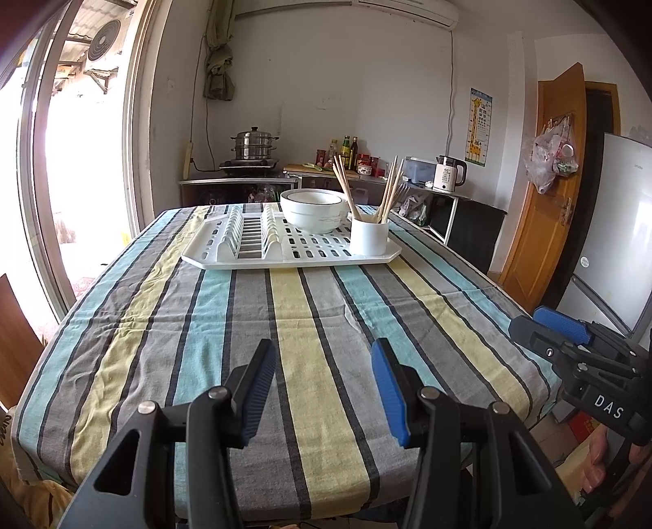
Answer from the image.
Q1. Tell me the distance between the camera and the surface at <340, 377>. Use a full sentence.
A1. From the lens, the surface at <340, 377> is about 8.7 inches away.

Q2. Not the pixel distance, the real one: how far is the surface at <347, 106> from the surface at <401, 346>? Use a full sentence.
A2. The surface at <347, 106> and the surface at <401, 346> sit about 70.8 inches from each other.

Q3. How far off is the surface at <303, 370> from whoever took this picture? Use a full sentence.
A3. From the lens, the surface at <303, 370> is about 8.8 inches away.

Q4. Does the surface at <278, 399> lie beyond 5 inches of the camera? (Y/N)
A4. Y

Q5. How distant is the surface at <340, 377> from the surface at <278, 399>? Use a full sentence.
A5. Going straight from the surface at <278, 399> to the surface at <340, 377> covers 2.4 inches.

Q6. Find the real distance, not the image one, between the surface at <292, 431> and the surface at <363, 104>. Use a full sentence.
A6. distance from the surface at <292, 431> to the surface at <363, 104> is roughly 75.9 inches

Q7. How far into the scene is the surface at <347, 106>, counting from the camera? Use a full sentence.
A7. The z-distance from the camera to the surface at <347, 106> is 58.3 inches.

Q8. Tell me the distance between the camera and the surface at <363, 104>. Use a full sentence.
A8. From where the picture was taken, the surface at <363, 104> is about 57.9 inches away.

